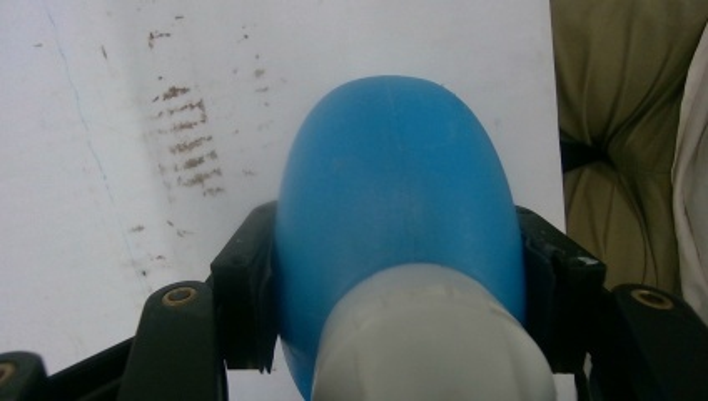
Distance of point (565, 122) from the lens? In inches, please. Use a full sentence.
The range from the camera to point (565, 122) is 15.7 inches.
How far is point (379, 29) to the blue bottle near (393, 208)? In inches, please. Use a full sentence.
The blue bottle near (393, 208) lies at a distance from point (379, 29) of about 7.1 inches.
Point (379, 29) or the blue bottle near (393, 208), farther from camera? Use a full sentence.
Comparing how far point (379, 29) and the blue bottle near (393, 208) are from the camera, the farther is point (379, 29).
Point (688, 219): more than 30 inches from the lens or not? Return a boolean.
false
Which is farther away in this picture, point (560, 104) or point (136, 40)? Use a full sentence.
Out of point (560, 104) and point (136, 40), the one further from the camera is point (560, 104).
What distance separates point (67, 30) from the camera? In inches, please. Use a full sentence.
In this image, the depth of point (67, 30) is roughly 8.6 inches.
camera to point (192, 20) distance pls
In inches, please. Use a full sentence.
The z-distance from the camera to point (192, 20) is 8.7 inches.
